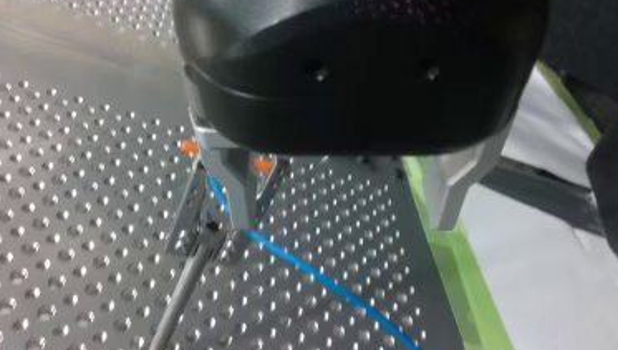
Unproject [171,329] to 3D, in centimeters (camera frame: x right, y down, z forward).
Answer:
(-6.9, 7.7, 25.0)

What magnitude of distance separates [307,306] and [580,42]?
35.35 inches

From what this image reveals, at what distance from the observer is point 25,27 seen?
0.437 metres

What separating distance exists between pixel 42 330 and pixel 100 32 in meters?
0.308

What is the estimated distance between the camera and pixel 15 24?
1.428ft

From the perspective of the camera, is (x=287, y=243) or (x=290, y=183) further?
(x=290, y=183)

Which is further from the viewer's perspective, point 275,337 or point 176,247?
point 275,337

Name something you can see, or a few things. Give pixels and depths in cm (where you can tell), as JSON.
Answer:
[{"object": "clip", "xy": [189, 148]}, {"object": "post", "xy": [184, 282], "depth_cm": 22.4}]

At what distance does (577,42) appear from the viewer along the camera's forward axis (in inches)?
38.96

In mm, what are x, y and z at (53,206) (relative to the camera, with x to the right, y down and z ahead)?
(-163, 20, 322)

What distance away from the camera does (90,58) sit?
44.3 centimetres

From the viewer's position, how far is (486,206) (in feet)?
1.761

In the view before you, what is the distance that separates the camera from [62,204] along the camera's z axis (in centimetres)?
32.5

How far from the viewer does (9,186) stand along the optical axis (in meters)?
0.319

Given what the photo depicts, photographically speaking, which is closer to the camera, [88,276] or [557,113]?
[88,276]

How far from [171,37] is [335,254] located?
0.289 m

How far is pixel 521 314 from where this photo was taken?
0.439m

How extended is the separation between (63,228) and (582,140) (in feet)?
2.587
